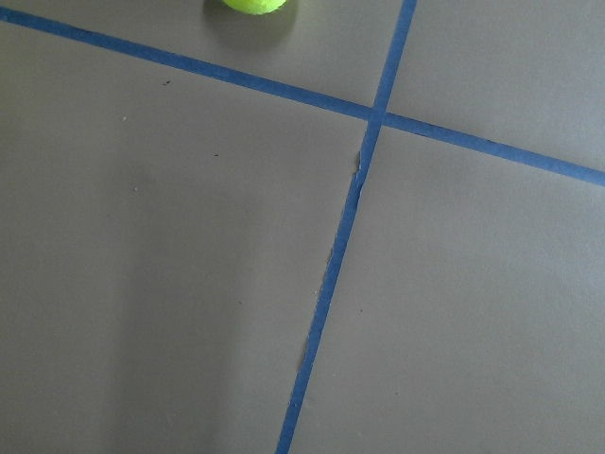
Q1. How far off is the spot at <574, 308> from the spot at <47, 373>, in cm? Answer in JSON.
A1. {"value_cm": 41.6}

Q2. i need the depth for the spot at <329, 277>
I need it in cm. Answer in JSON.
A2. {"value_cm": 33.8}

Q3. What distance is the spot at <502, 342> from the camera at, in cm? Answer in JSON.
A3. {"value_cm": 34.0}

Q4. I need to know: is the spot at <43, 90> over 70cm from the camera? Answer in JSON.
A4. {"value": false}

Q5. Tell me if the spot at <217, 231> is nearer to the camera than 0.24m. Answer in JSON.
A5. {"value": false}

